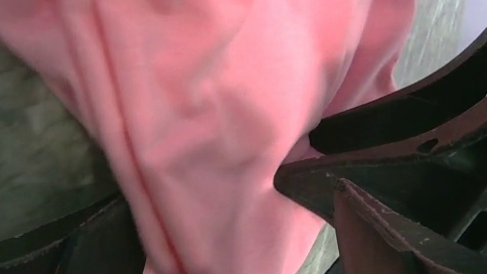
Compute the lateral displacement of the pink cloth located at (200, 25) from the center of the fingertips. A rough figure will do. Left 1 centimetre.
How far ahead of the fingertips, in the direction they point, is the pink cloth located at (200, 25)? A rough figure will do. 2 centimetres.
